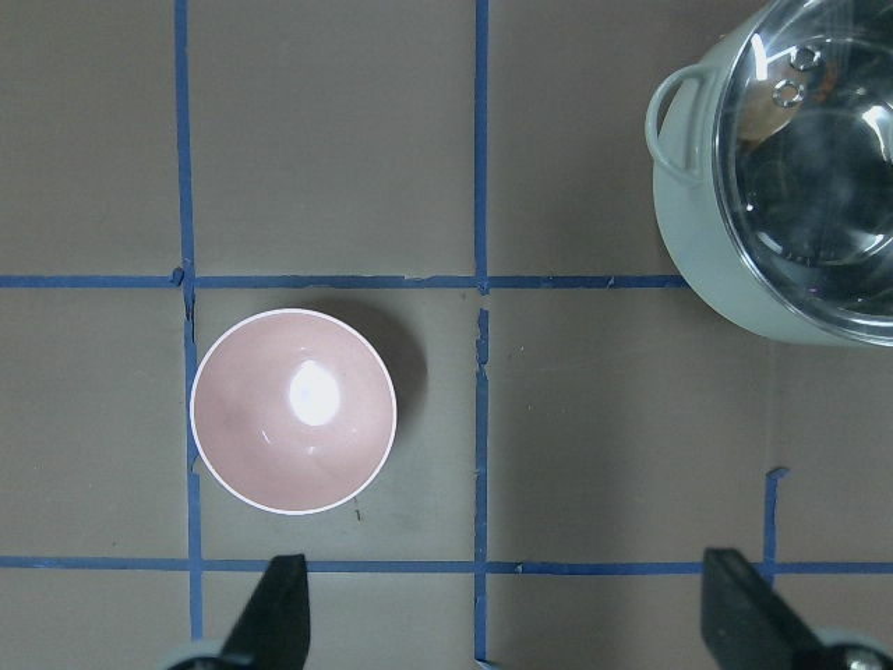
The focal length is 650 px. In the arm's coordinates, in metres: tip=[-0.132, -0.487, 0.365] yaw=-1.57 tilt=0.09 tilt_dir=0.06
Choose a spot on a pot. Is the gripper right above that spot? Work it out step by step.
Pot: at (770, 147)
Where the gripper would land: (472, 397)
Offset right in the picture: about 0.220 m
Offset up in the picture: about 0.184 m
Picture right, in the arm's axes = (cos(yaw), sin(yaw)) = (cos(-1.57), sin(-1.57)) = (0.001, -1.000)
Picture up, in the arm's axes = (-sin(yaw), cos(yaw)) = (1.000, 0.001)
Move = offset right * picture right + offset up * picture up = 0.220 * (0.001, -1.000) + 0.184 * (1.000, 0.001) = (0.184, -0.220) m
New position = tip + move = (-0.132, -0.487) + (0.184, -0.220) = (0.052, -0.707) m
Length of the move = sqrt(0.184^2 + (-0.220)^2) = 0.287 m
Lined up (within 0.02 m)? 0.287 >= 0.02, so no
